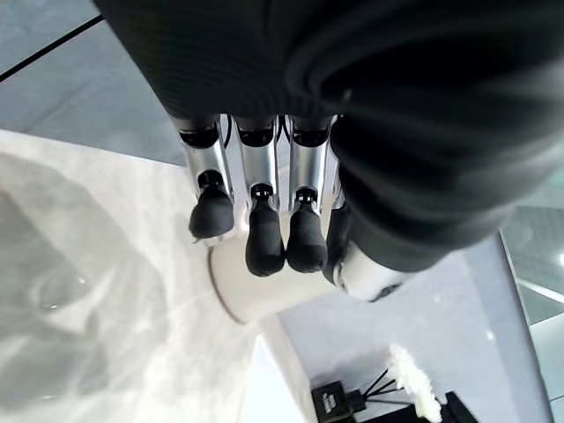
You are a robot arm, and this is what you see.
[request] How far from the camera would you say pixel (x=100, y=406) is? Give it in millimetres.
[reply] Around 109 mm.
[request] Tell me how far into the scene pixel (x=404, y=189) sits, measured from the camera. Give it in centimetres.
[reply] Depth: 6.4 cm.
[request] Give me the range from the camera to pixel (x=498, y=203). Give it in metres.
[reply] 0.060 m.
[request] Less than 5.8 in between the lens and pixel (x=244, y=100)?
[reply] yes
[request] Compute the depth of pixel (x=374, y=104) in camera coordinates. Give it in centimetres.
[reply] Maybe 5.7 cm.
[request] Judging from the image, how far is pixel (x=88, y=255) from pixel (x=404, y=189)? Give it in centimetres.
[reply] It comes to 14.9 cm.
